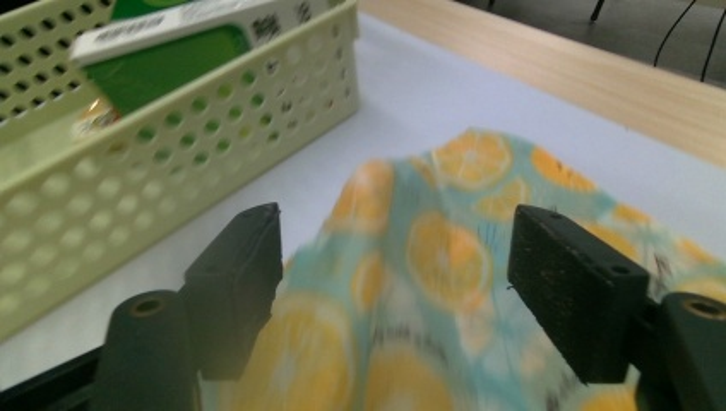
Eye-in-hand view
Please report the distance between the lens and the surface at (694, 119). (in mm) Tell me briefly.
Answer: 248 millimetres, roughly.
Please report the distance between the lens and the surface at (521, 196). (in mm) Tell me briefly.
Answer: 207 millimetres, roughly.
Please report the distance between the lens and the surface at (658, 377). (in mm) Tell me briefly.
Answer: 63 millimetres, roughly.
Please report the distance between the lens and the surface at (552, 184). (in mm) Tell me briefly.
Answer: 209 millimetres, roughly.
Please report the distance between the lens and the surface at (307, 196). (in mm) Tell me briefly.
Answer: 235 millimetres, roughly.
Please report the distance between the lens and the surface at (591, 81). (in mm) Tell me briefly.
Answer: 286 millimetres, roughly.
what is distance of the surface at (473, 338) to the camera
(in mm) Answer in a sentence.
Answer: The surface at (473, 338) sits about 168 millimetres away.
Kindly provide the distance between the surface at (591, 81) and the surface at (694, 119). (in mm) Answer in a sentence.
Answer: That's roughly 70 millimetres.
